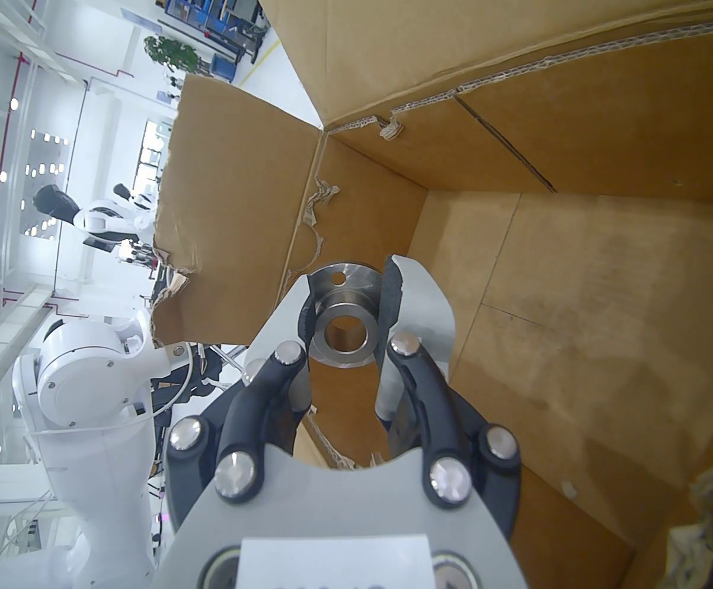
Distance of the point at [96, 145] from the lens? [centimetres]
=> 487.5 centimetres.
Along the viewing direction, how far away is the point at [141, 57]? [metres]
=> 4.718 metres.
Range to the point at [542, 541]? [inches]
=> 6.4 inches.
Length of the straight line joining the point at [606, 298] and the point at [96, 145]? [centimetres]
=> 751.3 centimetres.
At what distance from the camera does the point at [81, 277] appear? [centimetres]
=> 494.9 centimetres.
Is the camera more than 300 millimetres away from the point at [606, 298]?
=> No.
